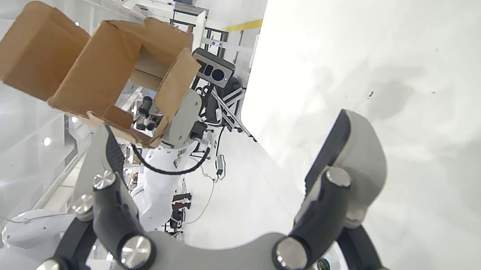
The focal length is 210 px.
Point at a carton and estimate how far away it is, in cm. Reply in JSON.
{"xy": [45, 56], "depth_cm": 17.5}
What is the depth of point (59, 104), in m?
0.15
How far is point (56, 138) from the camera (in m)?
5.47
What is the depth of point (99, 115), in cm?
16.8
